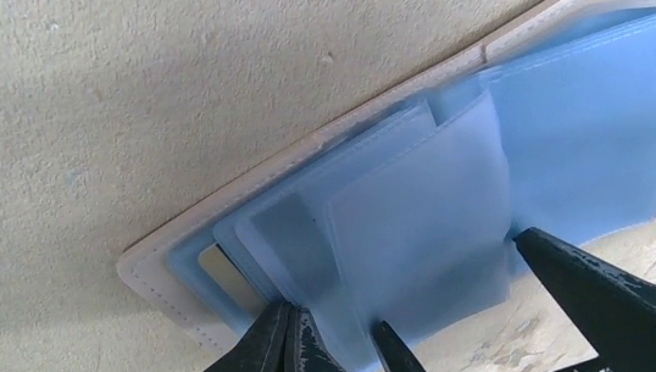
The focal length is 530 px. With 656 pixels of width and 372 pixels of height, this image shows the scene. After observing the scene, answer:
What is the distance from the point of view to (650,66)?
148 millimetres

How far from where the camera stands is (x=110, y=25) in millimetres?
96

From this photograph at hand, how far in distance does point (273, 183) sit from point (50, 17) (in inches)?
2.30

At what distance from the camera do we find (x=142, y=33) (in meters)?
0.099

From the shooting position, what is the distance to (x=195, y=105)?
0.111m

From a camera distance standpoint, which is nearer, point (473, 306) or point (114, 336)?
point (114, 336)

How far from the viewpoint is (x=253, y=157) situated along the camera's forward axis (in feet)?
0.406

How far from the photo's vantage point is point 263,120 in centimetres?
11.9

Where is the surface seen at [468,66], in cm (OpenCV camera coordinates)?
(3.4, -2.9, 13.1)

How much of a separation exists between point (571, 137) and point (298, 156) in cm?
8.2

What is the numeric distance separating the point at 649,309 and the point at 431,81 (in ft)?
0.258

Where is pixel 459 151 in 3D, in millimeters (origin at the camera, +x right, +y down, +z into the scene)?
(35, -9, 141)

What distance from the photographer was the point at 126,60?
101 millimetres

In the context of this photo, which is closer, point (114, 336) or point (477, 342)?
point (114, 336)

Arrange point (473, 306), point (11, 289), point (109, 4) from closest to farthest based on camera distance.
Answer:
point (109, 4) → point (11, 289) → point (473, 306)

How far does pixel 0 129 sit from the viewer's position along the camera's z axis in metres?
0.099

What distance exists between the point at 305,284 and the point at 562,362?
190 mm

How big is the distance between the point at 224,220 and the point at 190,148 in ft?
0.070

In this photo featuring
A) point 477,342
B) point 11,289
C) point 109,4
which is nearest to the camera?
point 109,4

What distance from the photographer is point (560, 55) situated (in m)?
0.136

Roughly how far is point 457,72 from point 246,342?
81 millimetres

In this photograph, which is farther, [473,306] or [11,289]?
[473,306]

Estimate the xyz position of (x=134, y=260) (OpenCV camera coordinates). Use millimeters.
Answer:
(-48, 18, 127)
